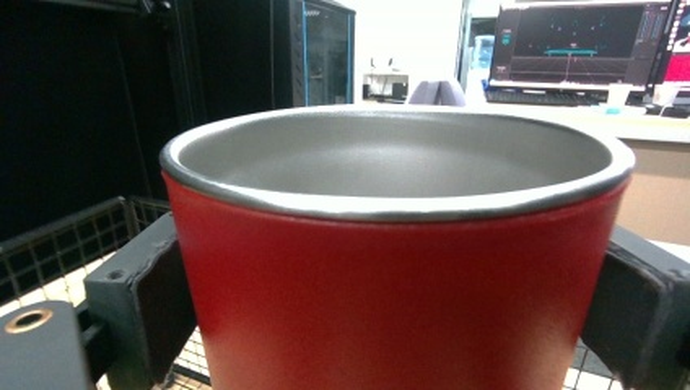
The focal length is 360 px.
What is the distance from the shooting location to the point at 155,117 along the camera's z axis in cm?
125.8

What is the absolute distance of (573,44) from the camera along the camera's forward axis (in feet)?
4.71

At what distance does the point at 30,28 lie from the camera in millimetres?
888

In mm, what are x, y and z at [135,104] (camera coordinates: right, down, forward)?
(-702, -303, 1184)

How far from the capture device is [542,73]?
1.50 metres

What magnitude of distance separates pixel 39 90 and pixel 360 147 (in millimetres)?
1160

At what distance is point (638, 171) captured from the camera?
118.2 cm

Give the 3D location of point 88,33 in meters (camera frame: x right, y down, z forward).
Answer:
(-0.739, -0.467, 1.014)

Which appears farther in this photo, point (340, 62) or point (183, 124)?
point (340, 62)

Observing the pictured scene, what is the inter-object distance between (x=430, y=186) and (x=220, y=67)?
1308 millimetres

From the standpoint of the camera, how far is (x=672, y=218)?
119.4 cm

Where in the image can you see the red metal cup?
(391,277)

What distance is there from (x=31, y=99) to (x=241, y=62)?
59.1cm

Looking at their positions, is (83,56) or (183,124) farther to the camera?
(183,124)

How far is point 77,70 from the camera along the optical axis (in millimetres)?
1001

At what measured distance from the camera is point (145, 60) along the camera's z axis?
1.19 meters

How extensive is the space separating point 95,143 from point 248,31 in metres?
0.60

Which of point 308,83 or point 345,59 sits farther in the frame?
point 345,59
